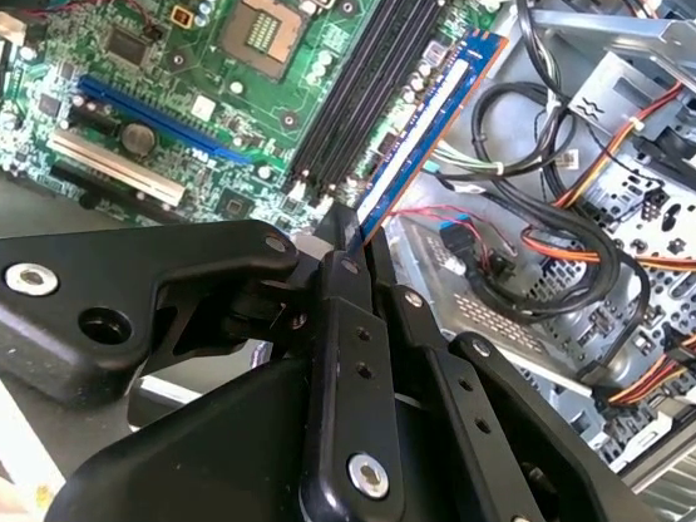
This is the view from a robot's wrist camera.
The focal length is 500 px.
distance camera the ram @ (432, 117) 5.7 in
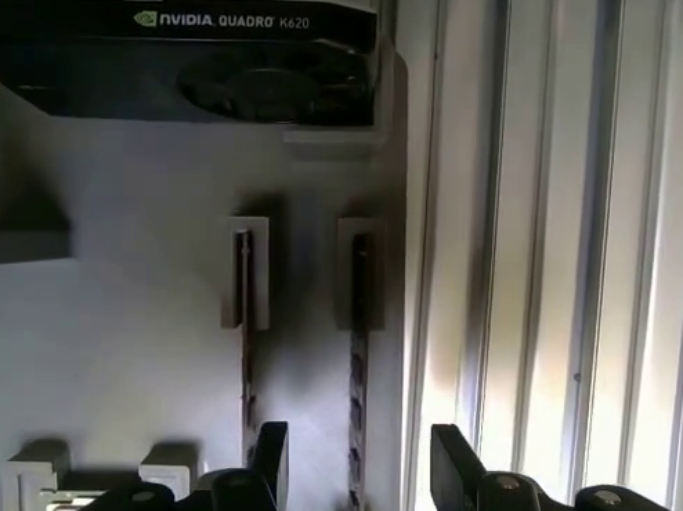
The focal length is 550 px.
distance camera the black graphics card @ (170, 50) 4.6 in
